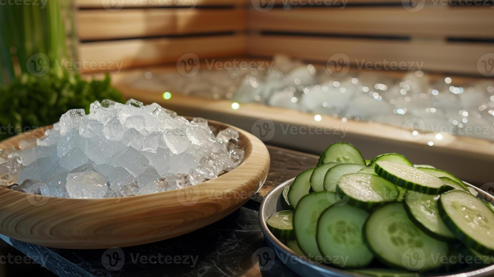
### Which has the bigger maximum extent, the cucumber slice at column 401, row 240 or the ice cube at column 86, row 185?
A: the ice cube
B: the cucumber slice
B

